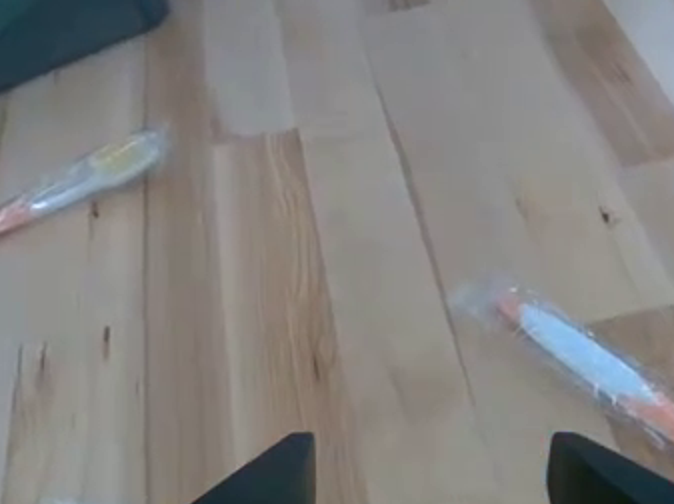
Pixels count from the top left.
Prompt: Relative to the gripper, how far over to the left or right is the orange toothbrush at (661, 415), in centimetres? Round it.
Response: Right: 9 centimeters.

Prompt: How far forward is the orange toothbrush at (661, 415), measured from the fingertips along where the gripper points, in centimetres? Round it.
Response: 11 centimeters.

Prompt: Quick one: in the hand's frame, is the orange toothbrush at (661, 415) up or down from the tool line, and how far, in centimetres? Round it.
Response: Down: 4 centimeters.

